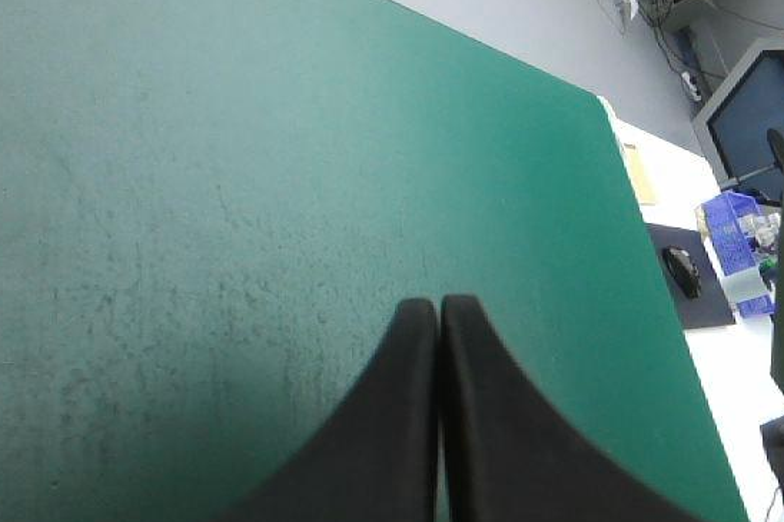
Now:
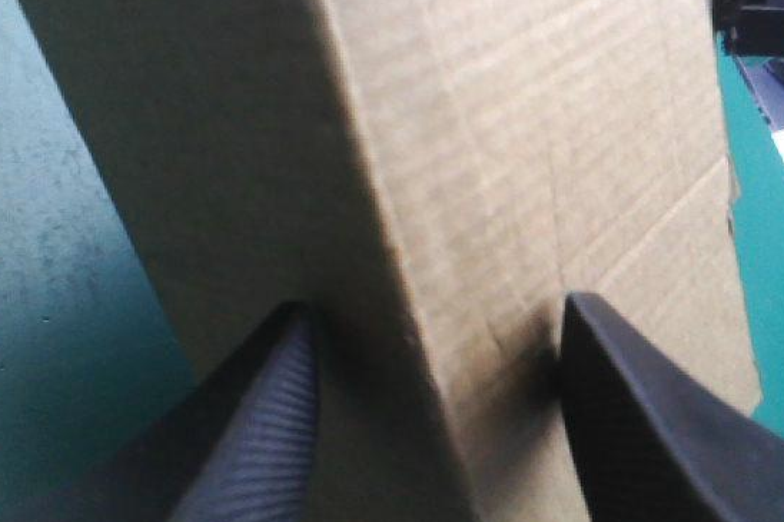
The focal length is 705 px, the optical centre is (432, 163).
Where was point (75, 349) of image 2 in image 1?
[82, 520]
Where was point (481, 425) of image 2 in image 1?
out of view
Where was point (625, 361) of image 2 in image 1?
on the gripper
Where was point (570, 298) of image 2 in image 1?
on the gripper
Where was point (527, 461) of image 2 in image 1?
out of view
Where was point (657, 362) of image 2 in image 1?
on the gripper
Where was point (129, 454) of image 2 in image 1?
on the gripper
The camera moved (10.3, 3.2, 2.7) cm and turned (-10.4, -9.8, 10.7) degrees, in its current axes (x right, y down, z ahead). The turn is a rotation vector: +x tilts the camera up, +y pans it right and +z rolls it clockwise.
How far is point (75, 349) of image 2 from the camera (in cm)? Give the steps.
In image 1: (82, 520)
Lens distortion: small
Corrected for the turn = (82, 520) rotated by (10.4, 9.8, -10.7) degrees = (291, 396)
Disparity in x = 291 − 75 = 216 px
Pixels from centre = 291 − 432 = -141 px
Depth = (focal length × move right − pixels from centre × move ahead) ÷ disparity = (705 × 10.3 − (-141) × 2.7) ÷ 216 = (7261.5 − (-380.7)) ÷ 216 = 7642.2 ÷ 216 = 35.4 cm
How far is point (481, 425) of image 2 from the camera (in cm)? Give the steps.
In image 1: out of view, so can't triangulate
Depth ≈ 11.5 cm
